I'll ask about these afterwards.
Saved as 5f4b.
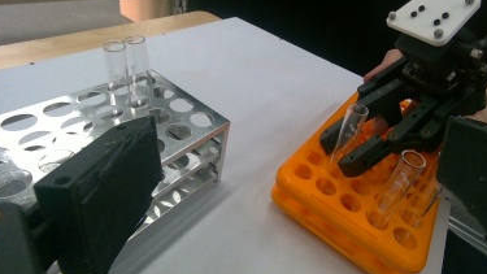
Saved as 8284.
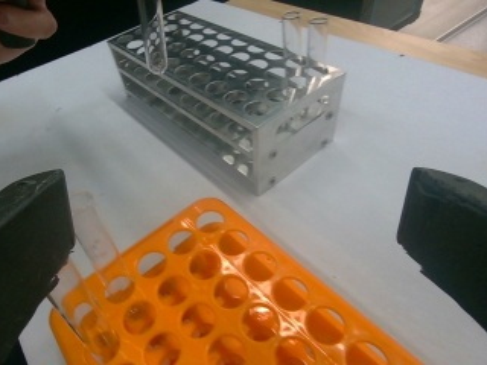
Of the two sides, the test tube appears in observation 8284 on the left.
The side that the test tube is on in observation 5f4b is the right.
